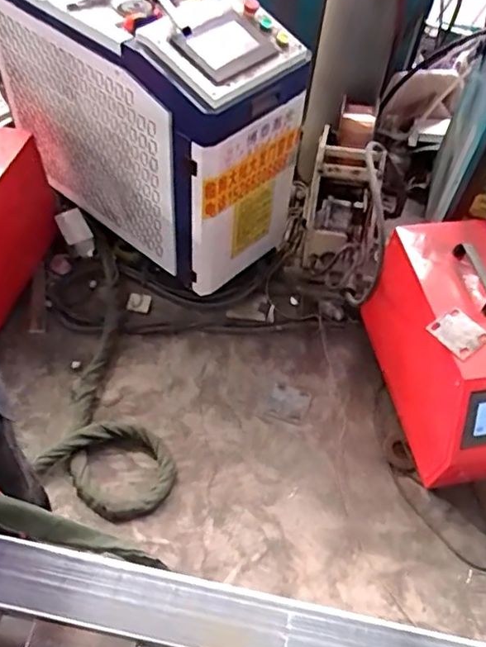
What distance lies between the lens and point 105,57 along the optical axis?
1.324 m

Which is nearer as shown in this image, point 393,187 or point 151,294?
point 151,294

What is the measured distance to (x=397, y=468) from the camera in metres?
1.452

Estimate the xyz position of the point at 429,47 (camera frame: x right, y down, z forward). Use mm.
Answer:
(799, -1180, 2575)

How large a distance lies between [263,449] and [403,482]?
14.07 inches

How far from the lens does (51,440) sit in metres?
1.433

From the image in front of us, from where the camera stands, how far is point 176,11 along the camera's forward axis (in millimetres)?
1408

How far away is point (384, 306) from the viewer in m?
1.549

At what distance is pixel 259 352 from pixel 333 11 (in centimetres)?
99.1

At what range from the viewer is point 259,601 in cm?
43.6

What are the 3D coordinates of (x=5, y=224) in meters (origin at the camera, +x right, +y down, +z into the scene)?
(-0.653, -0.270, 1.608)

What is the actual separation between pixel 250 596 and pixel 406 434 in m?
1.147

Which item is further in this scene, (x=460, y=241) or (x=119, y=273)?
(x=119, y=273)

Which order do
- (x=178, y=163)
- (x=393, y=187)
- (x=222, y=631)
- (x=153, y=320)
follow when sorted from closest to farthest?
(x=222, y=631)
(x=178, y=163)
(x=153, y=320)
(x=393, y=187)

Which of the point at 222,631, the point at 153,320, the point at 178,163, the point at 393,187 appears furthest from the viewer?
the point at 393,187

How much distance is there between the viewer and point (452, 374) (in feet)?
4.199

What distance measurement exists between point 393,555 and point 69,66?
1391 mm

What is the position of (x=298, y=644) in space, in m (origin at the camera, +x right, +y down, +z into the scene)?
(0.041, 0.237, 0.417)

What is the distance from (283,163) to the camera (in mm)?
1571

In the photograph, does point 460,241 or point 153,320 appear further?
point 153,320

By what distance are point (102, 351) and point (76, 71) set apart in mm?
695

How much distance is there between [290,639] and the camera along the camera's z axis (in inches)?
16.47

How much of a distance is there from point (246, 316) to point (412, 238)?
1.692 feet
